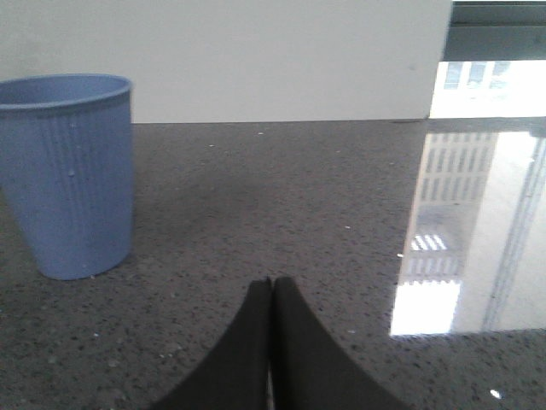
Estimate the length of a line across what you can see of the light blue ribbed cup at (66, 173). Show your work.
Physical size ≈ 12.3 cm
Edge pixels: (66, 74), (66, 278)
Size in pixels = 278 - 74 = 204 px
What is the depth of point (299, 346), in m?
0.079
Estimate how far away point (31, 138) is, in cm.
19.4
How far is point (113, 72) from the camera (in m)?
0.512
